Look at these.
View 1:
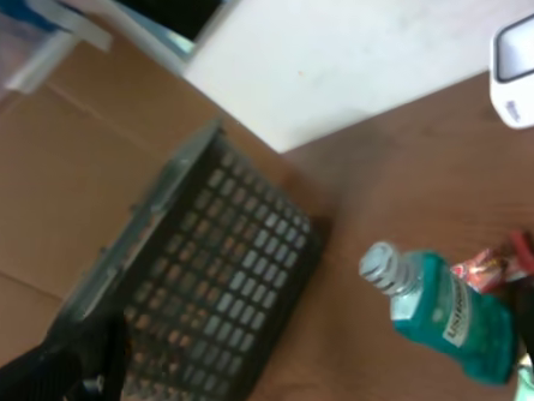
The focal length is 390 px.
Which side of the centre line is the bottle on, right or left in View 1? right
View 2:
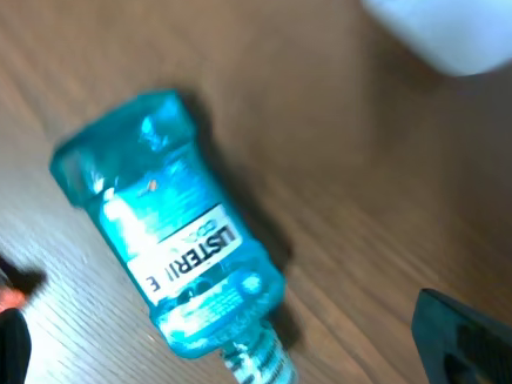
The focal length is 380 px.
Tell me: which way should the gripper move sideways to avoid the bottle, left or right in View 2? right
